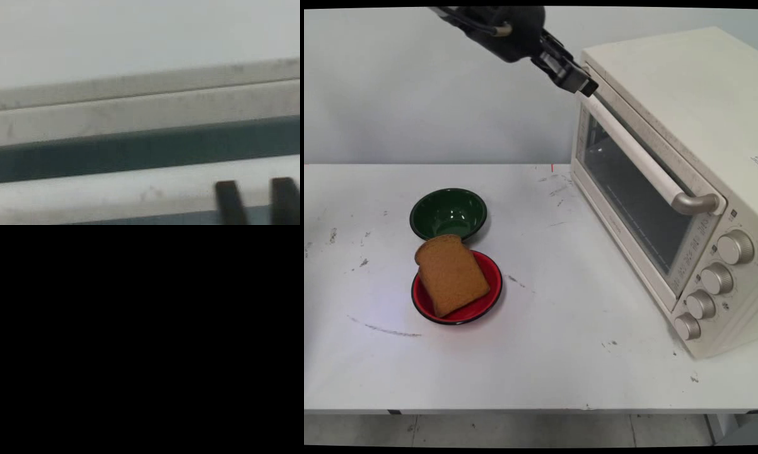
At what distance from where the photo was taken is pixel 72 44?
11.59 inches

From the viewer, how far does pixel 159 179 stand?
0.278 m

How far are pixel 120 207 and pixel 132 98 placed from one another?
5.0 cm

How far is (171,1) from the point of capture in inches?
11.77

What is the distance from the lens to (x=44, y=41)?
297 millimetres

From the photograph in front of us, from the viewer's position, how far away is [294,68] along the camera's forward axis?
281mm

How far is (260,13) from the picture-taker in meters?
0.288

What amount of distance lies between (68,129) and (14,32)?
0.052 m

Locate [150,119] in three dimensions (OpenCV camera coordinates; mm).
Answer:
(0, 3, 305)

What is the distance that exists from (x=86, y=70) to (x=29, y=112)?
36mm

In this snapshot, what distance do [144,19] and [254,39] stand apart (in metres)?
0.051

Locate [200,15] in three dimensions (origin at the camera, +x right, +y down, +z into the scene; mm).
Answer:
(23, -44, 293)

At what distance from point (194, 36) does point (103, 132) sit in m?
0.067

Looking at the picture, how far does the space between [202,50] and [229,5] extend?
27mm

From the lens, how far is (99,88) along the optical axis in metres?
0.287

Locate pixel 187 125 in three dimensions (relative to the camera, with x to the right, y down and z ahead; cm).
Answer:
(1.8, 0.6, 31.0)

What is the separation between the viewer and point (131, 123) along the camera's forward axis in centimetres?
30.9

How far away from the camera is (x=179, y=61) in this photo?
0.281 metres
